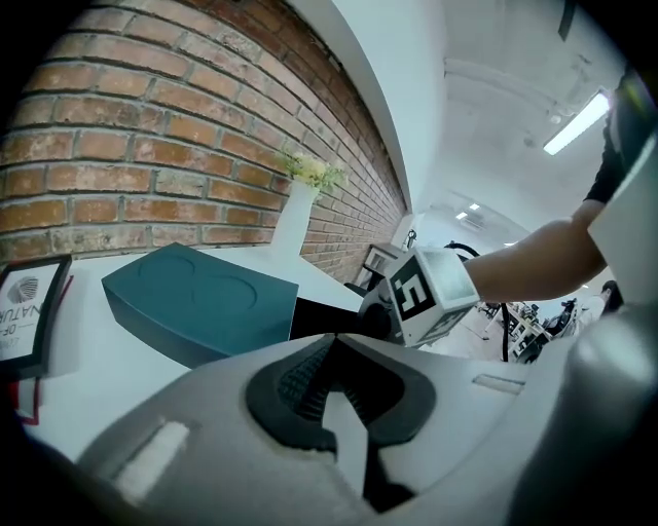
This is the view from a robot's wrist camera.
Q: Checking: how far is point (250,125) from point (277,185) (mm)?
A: 191 mm
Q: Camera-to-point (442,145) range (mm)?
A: 2028 mm
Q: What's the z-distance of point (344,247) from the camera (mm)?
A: 1118 mm
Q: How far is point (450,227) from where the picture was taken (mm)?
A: 4042 mm
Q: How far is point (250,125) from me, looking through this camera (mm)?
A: 288 mm
